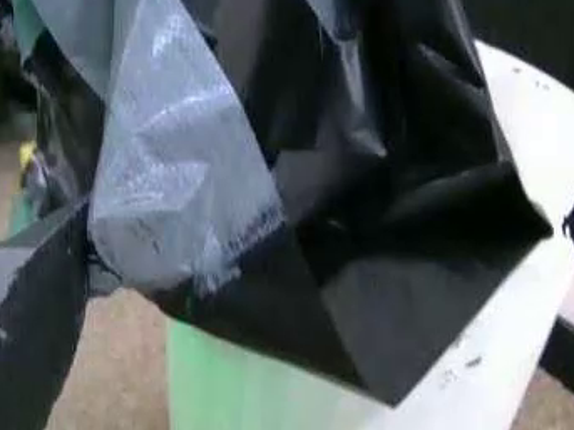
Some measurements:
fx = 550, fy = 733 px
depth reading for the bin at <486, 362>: 0.236 meters
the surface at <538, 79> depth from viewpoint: 0.347 meters
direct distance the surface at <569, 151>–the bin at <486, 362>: 0.135 meters
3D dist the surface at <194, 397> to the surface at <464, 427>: 0.143 meters
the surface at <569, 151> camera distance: 0.315 meters
